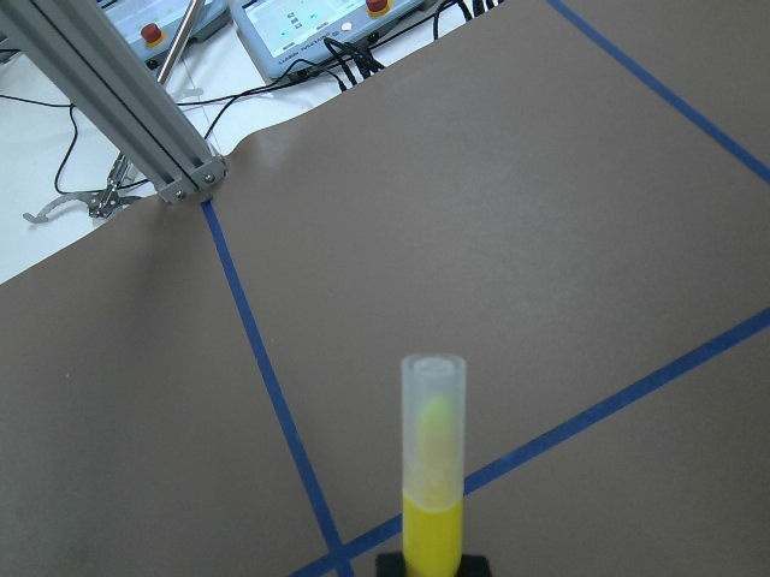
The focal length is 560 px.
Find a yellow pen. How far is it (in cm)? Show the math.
Location: (431, 378)
Edges: (403, 465), (462, 465)
Span in pixels = 462 - 403 = 59 px
True span ≈ 1.6 cm
Depth = focal length · true span / span in pixels = 560 · 1.6 / 59 = 15.2 cm
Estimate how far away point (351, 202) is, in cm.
49.8
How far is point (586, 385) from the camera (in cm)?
36.7
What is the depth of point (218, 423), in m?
0.429
